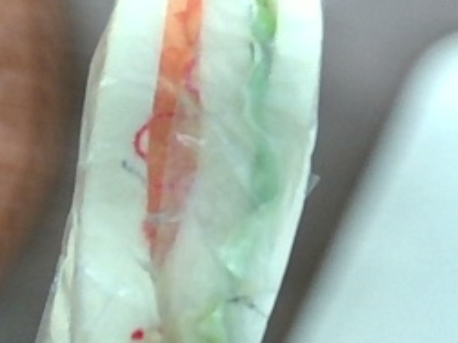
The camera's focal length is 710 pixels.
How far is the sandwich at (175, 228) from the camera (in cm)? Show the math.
Physical span ~ 3.8 cm
Endpoints: (71, 207), (290, 252)
Span in pixels = sqrt((290 - 71)**2 + (252 - 207)**2) = 224 px
Distance = focal length * physical span / span in pixels = 710 * 3.8 / 224 = 12.0 cm
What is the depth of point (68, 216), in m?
0.309
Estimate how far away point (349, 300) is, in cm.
31.7
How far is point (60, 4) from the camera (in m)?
0.289
